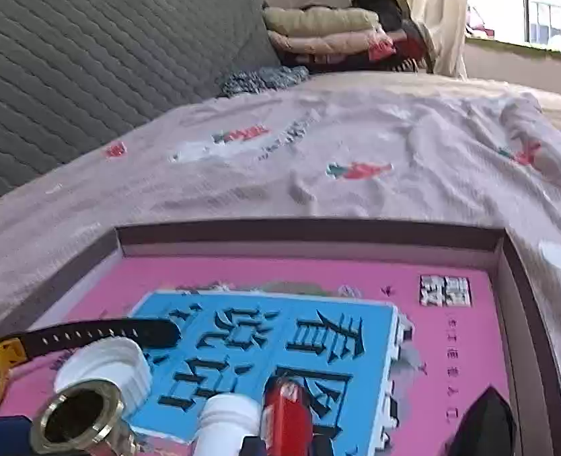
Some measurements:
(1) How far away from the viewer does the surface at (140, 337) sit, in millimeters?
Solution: 217
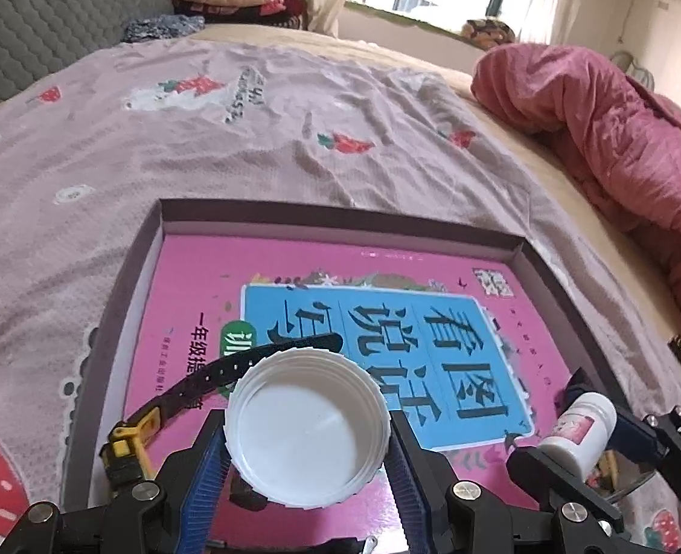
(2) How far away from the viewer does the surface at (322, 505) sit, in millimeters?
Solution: 91
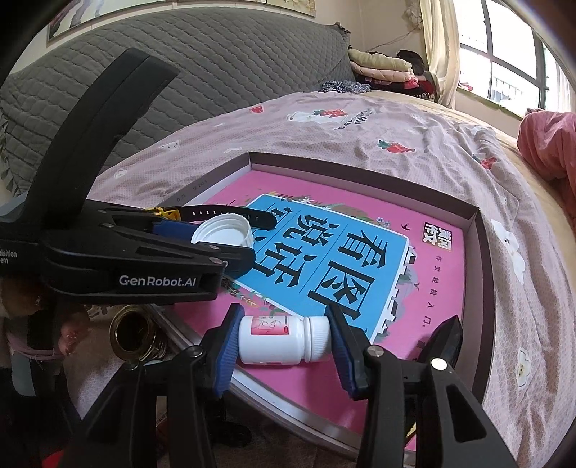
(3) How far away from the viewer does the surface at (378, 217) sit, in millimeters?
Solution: 203
